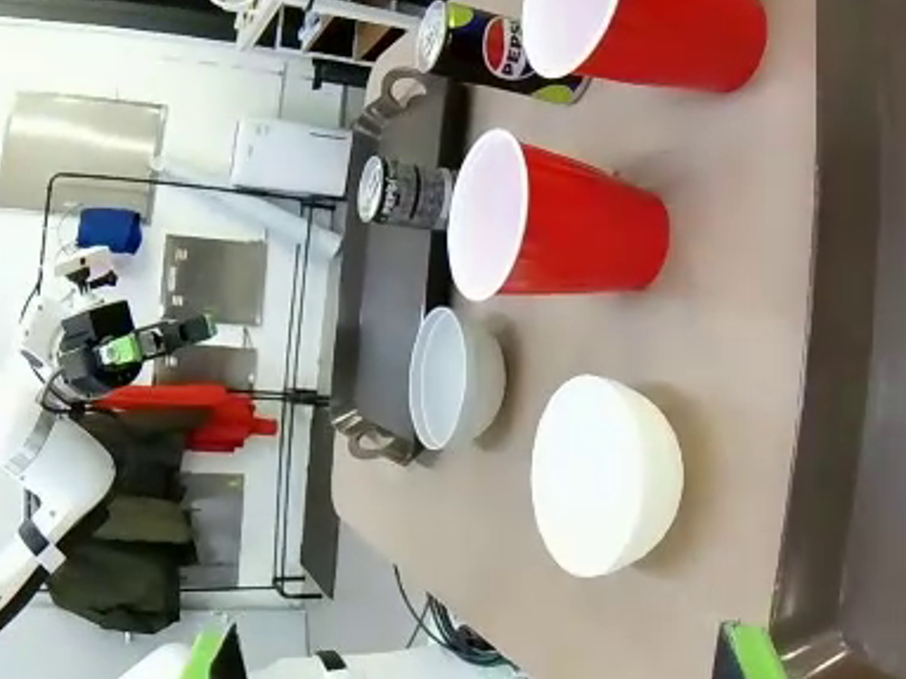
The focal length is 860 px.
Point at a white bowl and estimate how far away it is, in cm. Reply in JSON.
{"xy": [606, 462], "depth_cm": 45.3}
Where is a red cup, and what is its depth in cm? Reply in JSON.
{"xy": [623, 3], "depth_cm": 35.8}
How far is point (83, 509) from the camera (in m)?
0.93
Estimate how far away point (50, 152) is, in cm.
370.8
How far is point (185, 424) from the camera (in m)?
4.35
